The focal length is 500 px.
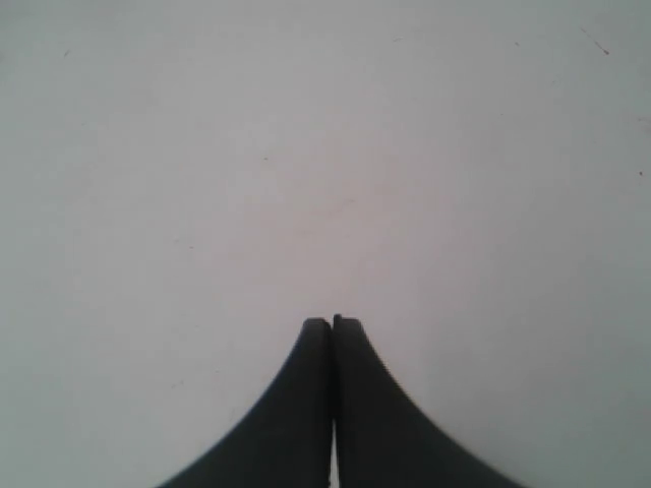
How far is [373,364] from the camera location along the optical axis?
91 mm

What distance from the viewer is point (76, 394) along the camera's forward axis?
0.25 metres

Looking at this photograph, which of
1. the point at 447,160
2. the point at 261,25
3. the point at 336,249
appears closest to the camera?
the point at 336,249

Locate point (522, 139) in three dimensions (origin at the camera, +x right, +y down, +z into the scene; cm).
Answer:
(13.3, -5.5, 33.6)

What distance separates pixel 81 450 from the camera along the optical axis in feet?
0.78

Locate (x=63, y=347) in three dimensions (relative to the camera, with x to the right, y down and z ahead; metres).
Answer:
(-0.137, 0.066, 0.267)

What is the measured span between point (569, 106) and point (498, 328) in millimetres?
186

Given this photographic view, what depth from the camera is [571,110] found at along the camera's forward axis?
0.35 metres

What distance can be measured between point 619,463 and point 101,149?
0.36 metres

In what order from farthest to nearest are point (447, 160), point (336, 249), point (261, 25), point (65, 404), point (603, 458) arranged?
point (261, 25), point (447, 160), point (336, 249), point (65, 404), point (603, 458)

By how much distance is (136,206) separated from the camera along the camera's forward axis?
0.33m

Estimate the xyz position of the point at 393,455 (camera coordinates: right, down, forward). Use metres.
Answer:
(0.009, 0.030, 0.065)

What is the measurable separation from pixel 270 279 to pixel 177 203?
92 millimetres

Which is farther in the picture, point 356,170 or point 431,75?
point 431,75

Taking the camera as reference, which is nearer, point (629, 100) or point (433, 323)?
point (433, 323)

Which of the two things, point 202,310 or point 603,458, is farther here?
point 202,310

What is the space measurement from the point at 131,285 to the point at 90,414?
2.84 inches

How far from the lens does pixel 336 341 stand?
0.10 metres

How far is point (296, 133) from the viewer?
36.4 centimetres

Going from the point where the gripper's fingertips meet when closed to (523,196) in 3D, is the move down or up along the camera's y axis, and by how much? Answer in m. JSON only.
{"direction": "up", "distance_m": 0.047}

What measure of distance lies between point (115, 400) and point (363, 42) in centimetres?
32.3

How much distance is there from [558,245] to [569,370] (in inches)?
2.95

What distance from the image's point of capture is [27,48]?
45.9 centimetres

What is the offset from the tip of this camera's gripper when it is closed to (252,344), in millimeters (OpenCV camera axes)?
(-38, 31, 138)

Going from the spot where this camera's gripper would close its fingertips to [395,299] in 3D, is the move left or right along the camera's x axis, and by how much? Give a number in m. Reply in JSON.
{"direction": "right", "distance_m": 0.037}

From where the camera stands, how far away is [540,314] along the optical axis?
0.26 metres

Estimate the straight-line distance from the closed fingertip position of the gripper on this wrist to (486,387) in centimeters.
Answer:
14.3
